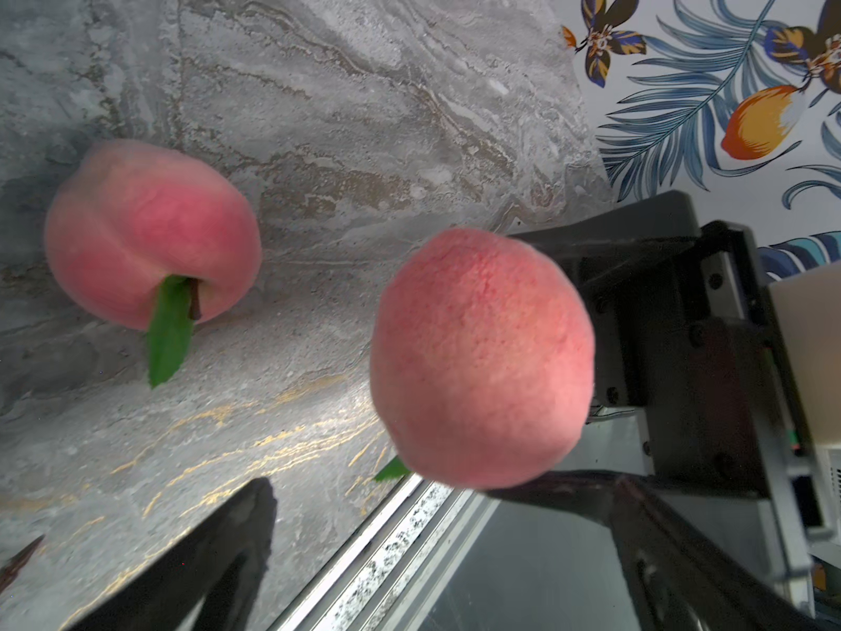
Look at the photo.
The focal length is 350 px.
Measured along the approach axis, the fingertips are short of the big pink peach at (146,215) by 0.070 m.
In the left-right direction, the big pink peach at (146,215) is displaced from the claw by 0.113 m left.
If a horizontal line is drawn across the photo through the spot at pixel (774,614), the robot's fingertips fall above it.
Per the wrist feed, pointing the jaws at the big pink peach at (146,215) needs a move up.
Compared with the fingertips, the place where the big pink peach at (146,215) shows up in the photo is higher.
